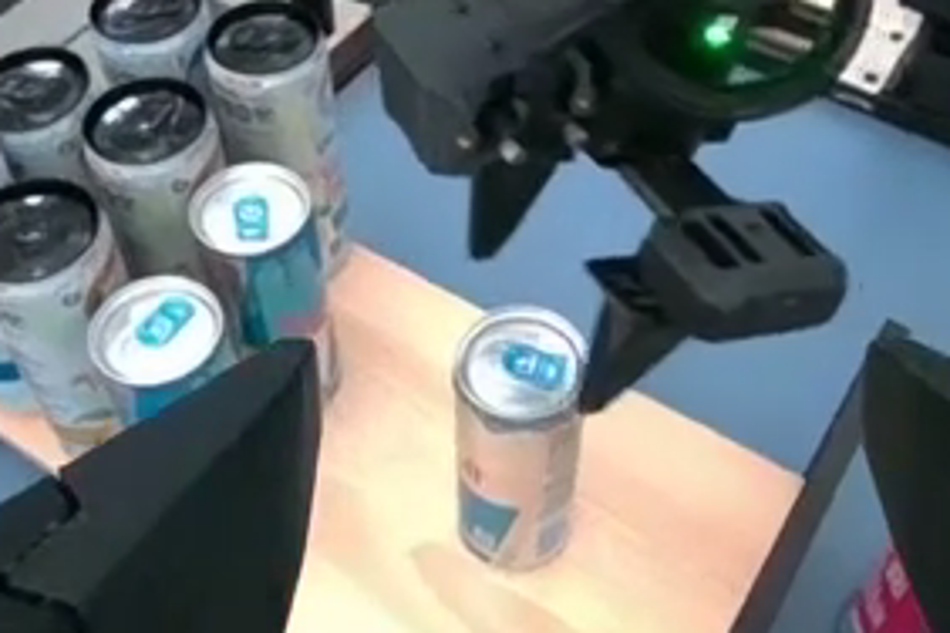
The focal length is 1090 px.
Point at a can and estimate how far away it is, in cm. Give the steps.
Pixel: (517, 442)
Endpoints: (457, 436), (578, 441)
Size in the image = √((578 - 457)² + (441 - 436)²) = 121 px
Actual size ≈ 4.8 cm
Depth = focal length × actual size / size in the image = 1090 × 4.8 / 121 = 43.2 cm
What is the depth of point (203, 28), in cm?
53.9
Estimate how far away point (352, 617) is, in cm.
50.2
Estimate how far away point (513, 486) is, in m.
0.450
